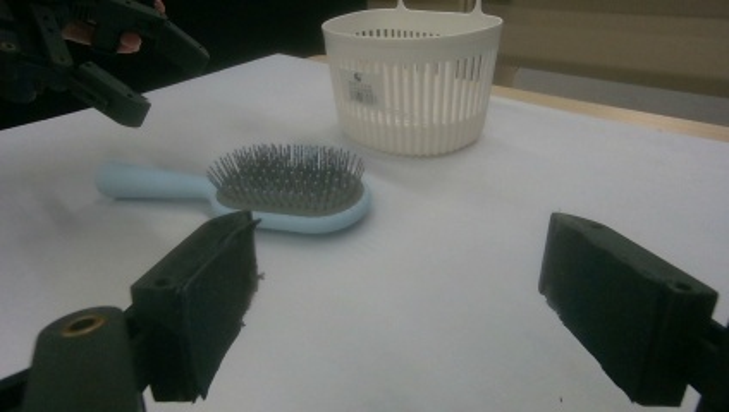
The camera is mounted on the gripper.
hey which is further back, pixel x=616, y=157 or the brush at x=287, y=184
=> Pixel x=616, y=157.
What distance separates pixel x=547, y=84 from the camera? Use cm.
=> 164.4cm.
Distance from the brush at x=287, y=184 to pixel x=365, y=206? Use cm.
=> 5.4cm.
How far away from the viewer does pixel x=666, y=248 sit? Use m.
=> 0.221m.
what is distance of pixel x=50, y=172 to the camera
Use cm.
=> 34.6cm.
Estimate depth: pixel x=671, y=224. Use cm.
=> 23.9cm.
